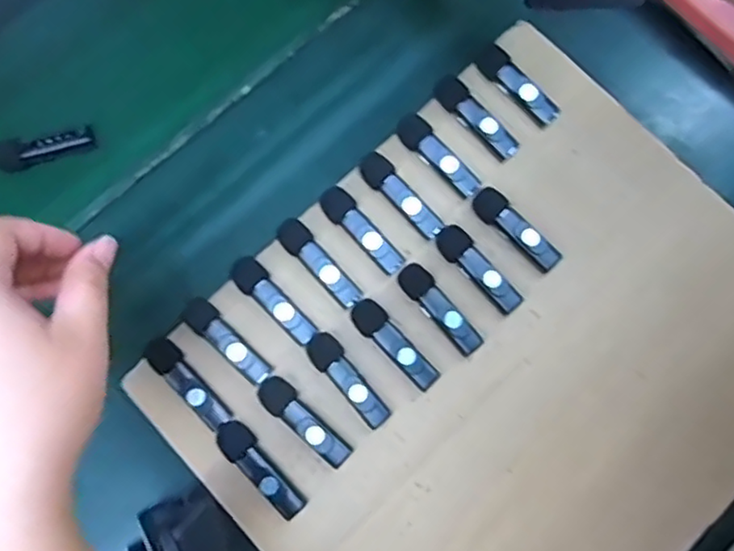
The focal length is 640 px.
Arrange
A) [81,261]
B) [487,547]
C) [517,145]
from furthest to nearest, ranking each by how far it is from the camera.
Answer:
[517,145] → [487,547] → [81,261]

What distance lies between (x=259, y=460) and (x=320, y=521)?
1.94 inches

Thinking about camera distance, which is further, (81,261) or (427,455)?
(427,455)

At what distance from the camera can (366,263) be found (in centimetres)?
39.3

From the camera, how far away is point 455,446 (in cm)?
37.8

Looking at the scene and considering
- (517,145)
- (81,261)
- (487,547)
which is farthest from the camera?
(517,145)

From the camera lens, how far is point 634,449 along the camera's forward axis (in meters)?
0.380

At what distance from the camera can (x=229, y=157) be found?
1.349 ft

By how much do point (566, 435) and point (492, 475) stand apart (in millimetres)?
51

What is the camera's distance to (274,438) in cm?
37.2

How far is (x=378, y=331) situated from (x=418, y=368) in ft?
0.105

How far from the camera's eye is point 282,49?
44.8 centimetres

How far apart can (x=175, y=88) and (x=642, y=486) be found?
0.393 meters

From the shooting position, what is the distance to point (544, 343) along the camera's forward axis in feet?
1.284

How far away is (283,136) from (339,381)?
16.4 cm

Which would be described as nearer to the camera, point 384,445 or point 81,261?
point 81,261

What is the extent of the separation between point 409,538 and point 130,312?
217 mm

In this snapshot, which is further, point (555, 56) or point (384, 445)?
point (555, 56)

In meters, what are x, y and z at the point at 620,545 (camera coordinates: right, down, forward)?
(0.145, 0.155, 0.365)

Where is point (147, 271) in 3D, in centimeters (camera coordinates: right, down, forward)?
(-13.8, -0.2, 40.0)

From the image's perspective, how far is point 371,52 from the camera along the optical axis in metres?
0.427

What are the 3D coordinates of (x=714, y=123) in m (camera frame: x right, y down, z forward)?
(0.225, -0.099, 0.413)

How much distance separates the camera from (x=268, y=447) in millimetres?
371
